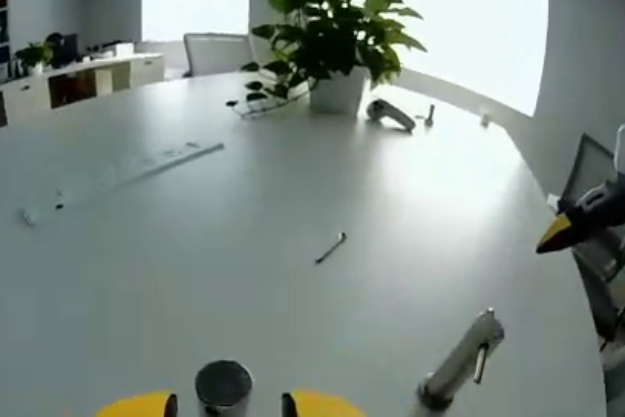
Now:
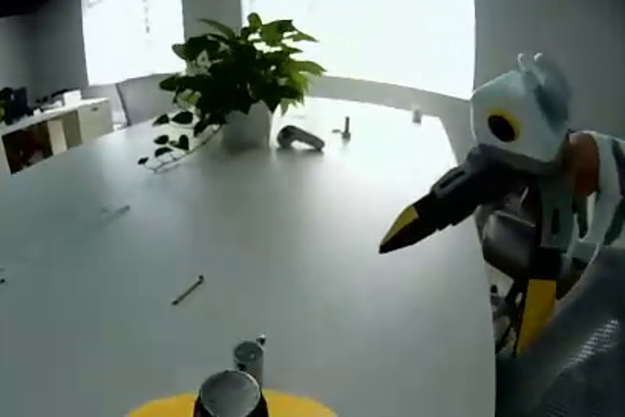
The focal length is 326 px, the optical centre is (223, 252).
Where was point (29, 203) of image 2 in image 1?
[91, 130]
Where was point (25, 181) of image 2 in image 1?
[82, 111]
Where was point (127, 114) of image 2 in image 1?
[191, 66]
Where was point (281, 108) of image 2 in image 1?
[377, 79]
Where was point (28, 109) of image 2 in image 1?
[77, 56]
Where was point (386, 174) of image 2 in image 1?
[479, 167]
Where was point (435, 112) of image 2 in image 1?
[501, 121]
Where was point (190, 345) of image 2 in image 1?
[348, 316]
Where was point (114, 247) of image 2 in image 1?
[214, 184]
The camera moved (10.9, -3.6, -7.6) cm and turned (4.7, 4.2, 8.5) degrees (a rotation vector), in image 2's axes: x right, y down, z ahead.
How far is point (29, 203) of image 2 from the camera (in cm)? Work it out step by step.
Same point in image 1: (91, 130)
Lens distortion: too large to triangulate
Depth by eye ≈ 62.6 cm
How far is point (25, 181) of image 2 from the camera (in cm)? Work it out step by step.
Same point in image 1: (82, 111)
Lens distortion: too large to triangulate
Depth by eye ≈ 76.9 cm
